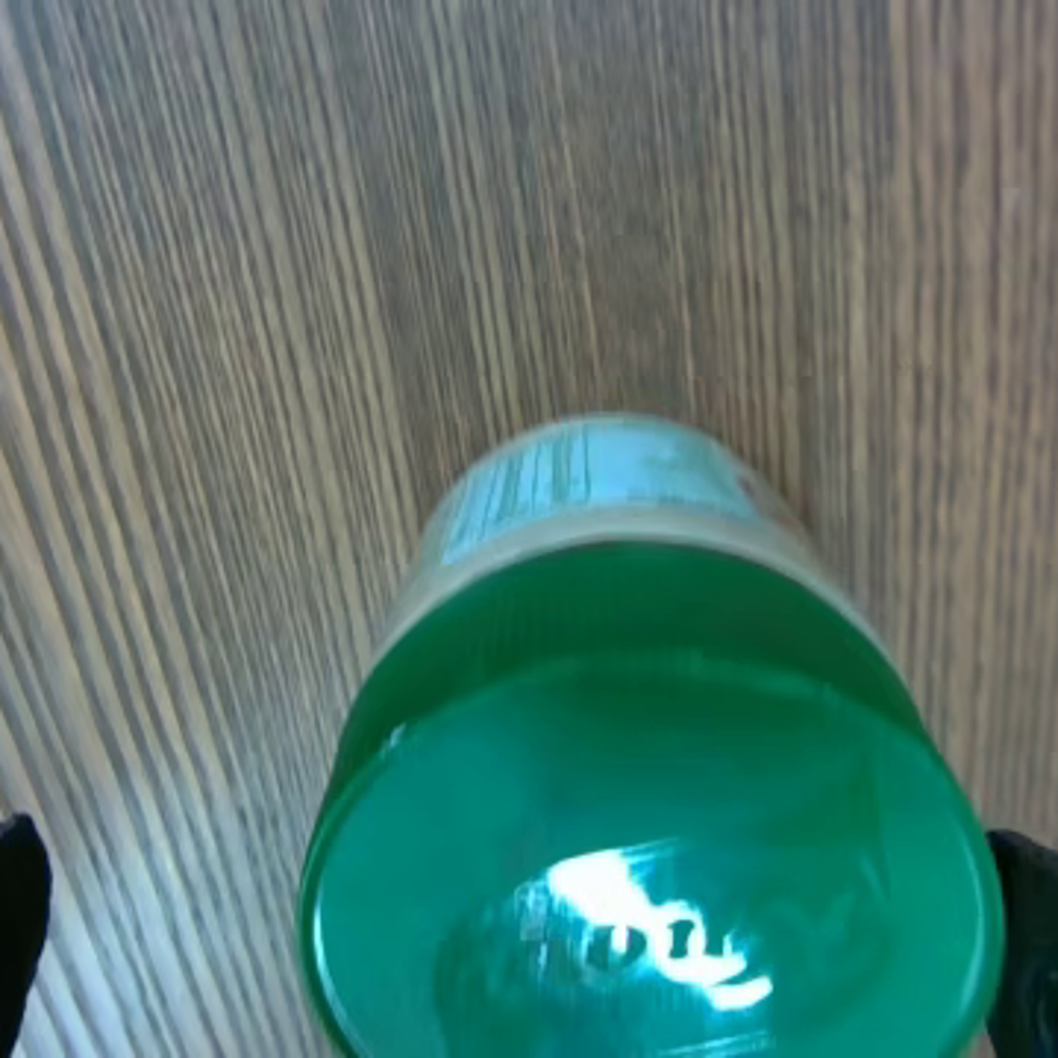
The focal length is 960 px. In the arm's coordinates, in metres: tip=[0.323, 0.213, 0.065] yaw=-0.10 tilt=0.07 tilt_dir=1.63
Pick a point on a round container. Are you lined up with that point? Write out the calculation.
Round container: pixel (648, 862)
Where the gripper would land: (503, 875)
Offset right in the picture ≈ 0.013 m
Offset up in the picture ≈ 0.010 m
Picture right, in the arm's axes = (cos(yaw), sin(yaw)) = (cos(-0.10), sin(-0.10)) = (0.995, -0.100)
Picture up, in the arm's axes = (-sin(yaw), cos(yaw)) = (0.100, 0.995)
Move = offset right × picture right + offset up × picture up = 0.013 × (0.995, -0.100) + 0.010 × (0.100, 0.995) = (0.014, 0.009) m
New position = tip + move = (0.323, 0.213) + (0.014, 0.009) = (0.337, 0.222) m
Length of the move = √(0.014² + 0.009²) = 0.017 m
Lined up (within 0.02 m)? 0.017 < 0.02, so yes
